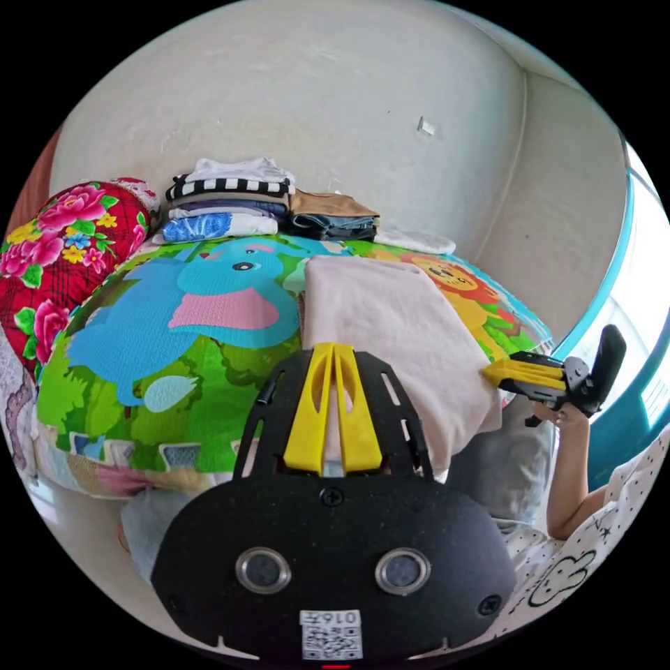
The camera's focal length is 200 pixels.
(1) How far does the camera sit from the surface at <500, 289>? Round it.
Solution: From where the picture was taken, the surface at <500, 289> is about 27 inches away.
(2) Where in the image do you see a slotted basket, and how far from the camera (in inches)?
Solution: I can't answer that: there isn't a slotted basket in the photo.
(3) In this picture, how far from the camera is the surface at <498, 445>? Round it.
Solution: The camera sees the surface at <498, 445> at a depth of 13 inches.
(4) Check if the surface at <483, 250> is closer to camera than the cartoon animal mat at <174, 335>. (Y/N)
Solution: N
